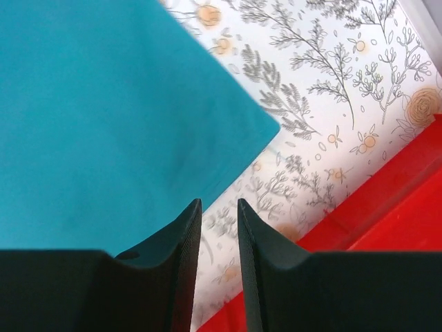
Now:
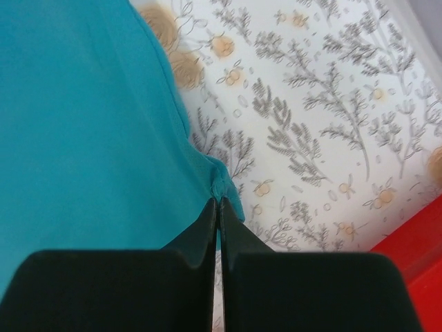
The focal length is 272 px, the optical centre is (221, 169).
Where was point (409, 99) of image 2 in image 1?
[390, 48]
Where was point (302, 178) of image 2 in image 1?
[294, 134]
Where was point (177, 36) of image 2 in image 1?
[164, 10]
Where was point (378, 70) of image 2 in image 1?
[360, 22]
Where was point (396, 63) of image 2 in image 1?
[378, 12]
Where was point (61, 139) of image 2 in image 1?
[72, 125]
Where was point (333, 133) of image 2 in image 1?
[320, 89]
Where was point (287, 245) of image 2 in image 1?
[285, 194]
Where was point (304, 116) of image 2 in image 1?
[292, 76]
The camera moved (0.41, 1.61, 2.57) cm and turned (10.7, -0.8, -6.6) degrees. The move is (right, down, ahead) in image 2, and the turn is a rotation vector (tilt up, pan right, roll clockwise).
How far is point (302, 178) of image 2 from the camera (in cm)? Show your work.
Match in image 1: (294, 134)
Lens distortion: small
Corrected for the turn = (294, 134) rotated by (-10.7, 0.8, 6.6) degrees = (298, 194)
Disparity in y = 194 - 178 = 16 px
Pixels from centre = 194 - 169 = 25 px
Depth = (focal length * move down - pixels from centre * move ahead) / disparity = (272 * 1.61 - 25 * 2.57) / 16 = (437.92 - 64.25) / 16 = 373.67 / 16 = 23.4 cm
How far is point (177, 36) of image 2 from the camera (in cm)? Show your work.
Match in image 1: (164, 10)
Lens distortion: small
Corrected for the turn = (164, 10) rotated by (-10.7, 0.8, 6.6) degrees = (187, 68)
Disparity in y = 68 - 36 = 32 px
Pixels from centre = 68 - 169 = -101 px
Depth = (focal length * move down - pixels from centre * move ahead) / disparity = (272 * 1.61 - (-101) * 2.57) / 32 = (437.92 - (-259.57)) / 32 = 697.49 / 32 = 21.8 cm
